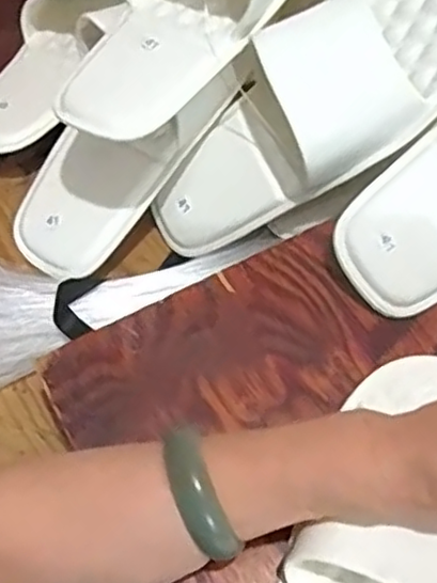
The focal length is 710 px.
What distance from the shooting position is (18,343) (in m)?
0.453

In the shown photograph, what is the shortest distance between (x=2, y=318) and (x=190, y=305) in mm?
127

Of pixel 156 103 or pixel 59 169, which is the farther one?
pixel 59 169

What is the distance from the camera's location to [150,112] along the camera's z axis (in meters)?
0.431

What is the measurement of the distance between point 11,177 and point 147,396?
0.236 m

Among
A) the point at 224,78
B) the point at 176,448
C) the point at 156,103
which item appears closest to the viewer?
the point at 176,448

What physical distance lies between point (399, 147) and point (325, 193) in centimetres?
5.4

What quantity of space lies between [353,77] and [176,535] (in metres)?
0.291

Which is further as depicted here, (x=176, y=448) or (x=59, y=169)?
(x=59, y=169)

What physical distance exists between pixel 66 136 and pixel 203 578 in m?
0.327

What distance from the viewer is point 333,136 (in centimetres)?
44.1

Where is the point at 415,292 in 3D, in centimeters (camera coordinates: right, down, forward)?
(11.6, 0.1, 42.9)

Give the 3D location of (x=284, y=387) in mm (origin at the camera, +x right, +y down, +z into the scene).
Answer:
(38, 57, 412)

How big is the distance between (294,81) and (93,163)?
15.0cm

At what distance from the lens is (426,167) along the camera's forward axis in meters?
0.445

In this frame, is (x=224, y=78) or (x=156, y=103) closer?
(x=156, y=103)

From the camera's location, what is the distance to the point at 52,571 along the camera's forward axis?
31.2cm

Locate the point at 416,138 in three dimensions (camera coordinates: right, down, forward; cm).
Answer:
(12.0, -9.2, 44.6)

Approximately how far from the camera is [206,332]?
426 millimetres

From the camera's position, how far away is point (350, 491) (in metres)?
0.303

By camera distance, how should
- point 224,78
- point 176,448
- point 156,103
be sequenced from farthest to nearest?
point 224,78 > point 156,103 > point 176,448

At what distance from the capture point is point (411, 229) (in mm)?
436

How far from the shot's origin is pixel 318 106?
1.462ft
